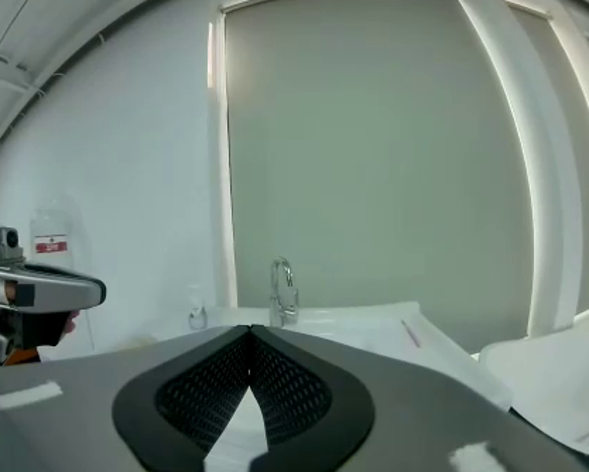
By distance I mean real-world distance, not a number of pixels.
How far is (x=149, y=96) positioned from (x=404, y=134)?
123.5 cm

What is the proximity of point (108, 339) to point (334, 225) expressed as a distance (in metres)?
1.391

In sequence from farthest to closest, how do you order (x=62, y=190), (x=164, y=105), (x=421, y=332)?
(x=62, y=190), (x=164, y=105), (x=421, y=332)

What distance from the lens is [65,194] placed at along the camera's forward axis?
898 mm

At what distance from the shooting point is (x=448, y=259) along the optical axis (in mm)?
841

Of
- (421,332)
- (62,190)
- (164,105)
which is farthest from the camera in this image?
(62,190)

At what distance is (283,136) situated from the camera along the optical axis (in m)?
0.888

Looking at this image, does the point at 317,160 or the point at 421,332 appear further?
the point at 317,160

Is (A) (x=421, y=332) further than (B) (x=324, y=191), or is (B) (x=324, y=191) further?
(B) (x=324, y=191)

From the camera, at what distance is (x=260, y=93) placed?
2.914 feet

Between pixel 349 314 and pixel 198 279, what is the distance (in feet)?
1.949

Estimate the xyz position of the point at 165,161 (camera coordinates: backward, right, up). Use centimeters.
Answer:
(-79.9, -55.9, 32.9)

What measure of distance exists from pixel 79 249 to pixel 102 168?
0.523 meters

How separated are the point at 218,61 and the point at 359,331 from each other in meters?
1.358

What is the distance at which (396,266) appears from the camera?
0.864m

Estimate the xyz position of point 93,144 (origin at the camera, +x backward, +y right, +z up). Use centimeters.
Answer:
(-85.4, -116.0, 53.9)

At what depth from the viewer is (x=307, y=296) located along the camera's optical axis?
35.65 inches

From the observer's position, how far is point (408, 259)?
0.858 m

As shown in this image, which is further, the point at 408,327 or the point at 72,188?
the point at 72,188

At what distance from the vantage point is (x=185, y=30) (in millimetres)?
765

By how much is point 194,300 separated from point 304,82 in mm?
1048

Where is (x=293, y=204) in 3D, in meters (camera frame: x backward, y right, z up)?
(-0.897, -0.004, 0.134)

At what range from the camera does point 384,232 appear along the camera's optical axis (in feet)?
2.837
